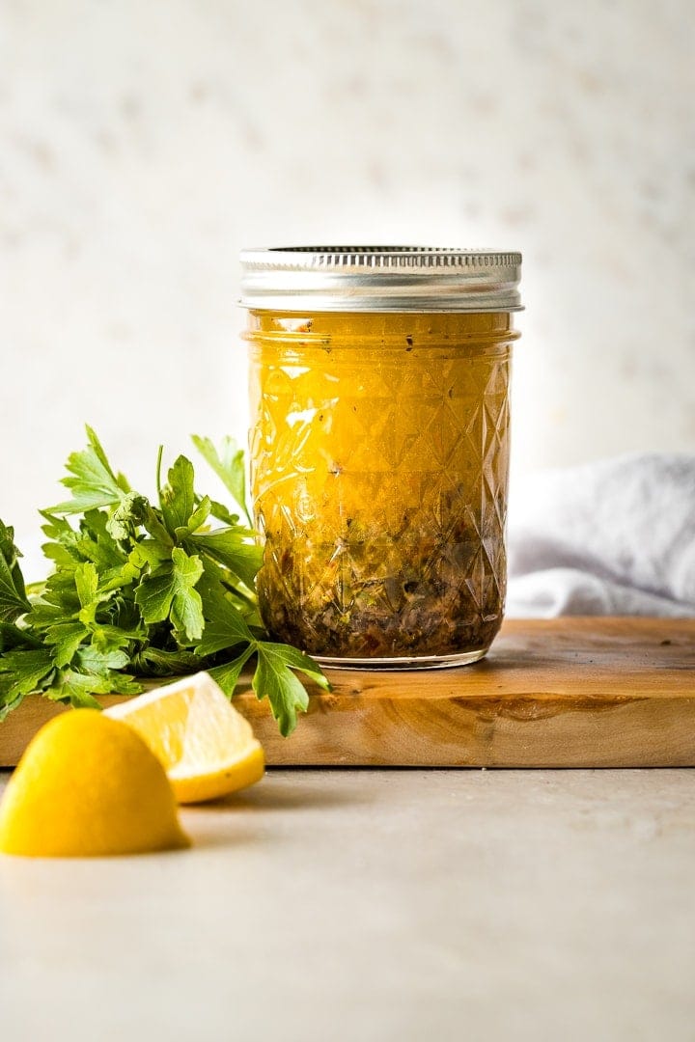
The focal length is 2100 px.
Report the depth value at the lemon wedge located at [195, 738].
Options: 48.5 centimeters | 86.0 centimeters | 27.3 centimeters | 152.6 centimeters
48.5 centimeters
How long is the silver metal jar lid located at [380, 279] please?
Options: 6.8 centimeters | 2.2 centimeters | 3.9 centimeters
6.8 centimeters
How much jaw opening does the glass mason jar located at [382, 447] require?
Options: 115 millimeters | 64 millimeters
64 millimeters
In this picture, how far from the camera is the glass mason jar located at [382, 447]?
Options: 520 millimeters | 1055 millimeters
520 millimeters
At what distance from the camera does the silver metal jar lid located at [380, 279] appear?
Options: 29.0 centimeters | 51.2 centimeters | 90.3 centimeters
51.2 centimeters
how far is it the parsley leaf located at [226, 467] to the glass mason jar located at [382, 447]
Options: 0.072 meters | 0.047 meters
0.072 meters
